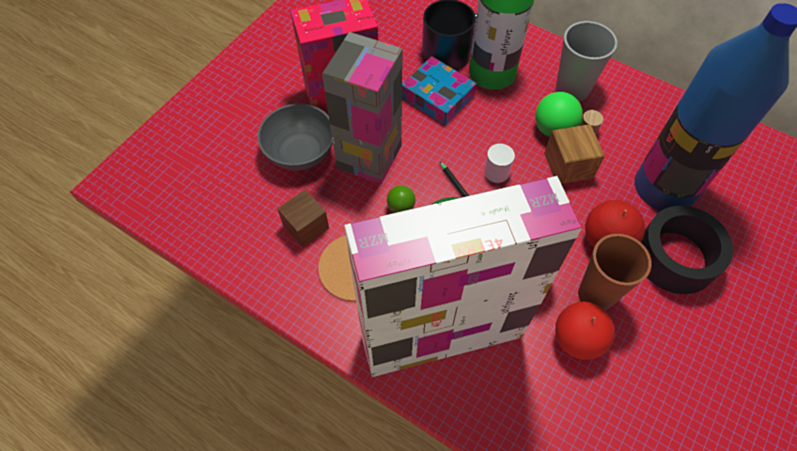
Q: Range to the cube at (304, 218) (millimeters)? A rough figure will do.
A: 791 millimetres
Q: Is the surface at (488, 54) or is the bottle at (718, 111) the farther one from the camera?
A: the surface at (488, 54)
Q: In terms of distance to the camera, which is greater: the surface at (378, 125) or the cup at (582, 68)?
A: the cup at (582, 68)
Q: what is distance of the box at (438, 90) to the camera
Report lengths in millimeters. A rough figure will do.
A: 918 millimetres
